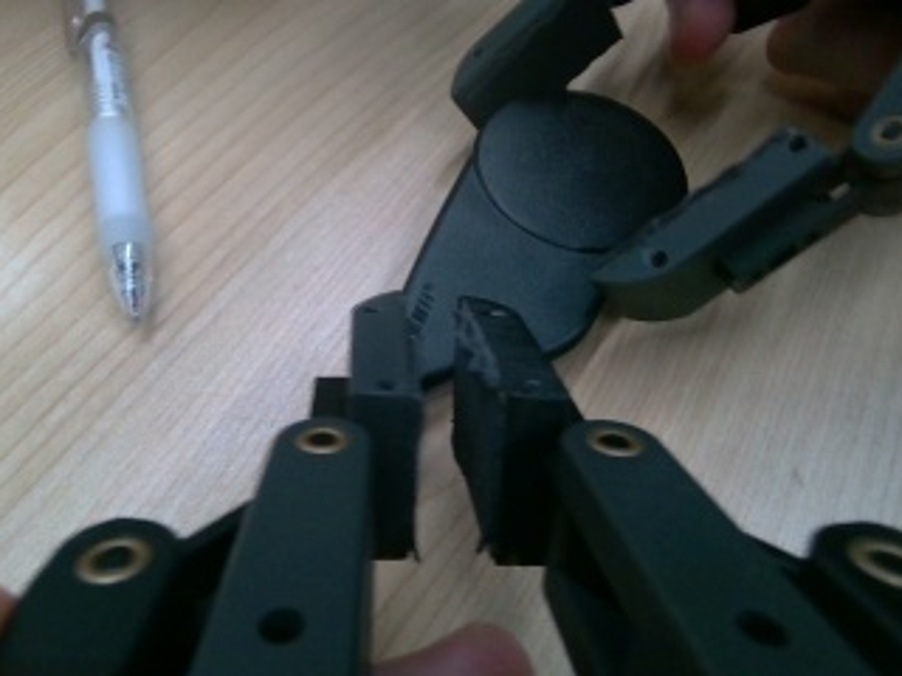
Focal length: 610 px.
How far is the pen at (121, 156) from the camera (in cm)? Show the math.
True size ~ 1.1 cm
Edge pixels: (92, 162), (139, 154)
Apparent size = sqrt((139 - 92)**2 + (162 - 154)**2) = 48 px
Distance = focal length * true size / apparent size = 610 * 1.1 / 48 = 14.0 cm
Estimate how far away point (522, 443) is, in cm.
7.4
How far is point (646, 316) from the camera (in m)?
0.109
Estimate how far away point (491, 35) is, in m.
0.135
